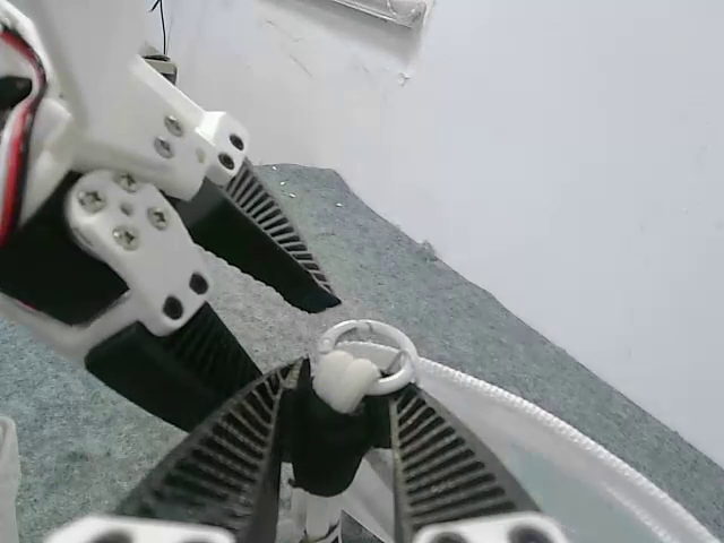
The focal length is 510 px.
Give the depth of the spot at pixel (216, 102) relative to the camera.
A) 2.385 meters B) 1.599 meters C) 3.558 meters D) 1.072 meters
D

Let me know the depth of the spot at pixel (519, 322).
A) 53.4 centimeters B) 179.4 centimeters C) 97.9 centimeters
A

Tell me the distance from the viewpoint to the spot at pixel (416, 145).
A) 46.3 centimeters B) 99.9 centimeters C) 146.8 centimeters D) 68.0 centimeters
D

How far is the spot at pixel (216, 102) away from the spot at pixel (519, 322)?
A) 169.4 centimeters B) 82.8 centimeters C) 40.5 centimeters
B

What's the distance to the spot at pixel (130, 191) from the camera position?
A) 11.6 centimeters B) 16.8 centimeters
A

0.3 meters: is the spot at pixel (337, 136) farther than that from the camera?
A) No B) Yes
B

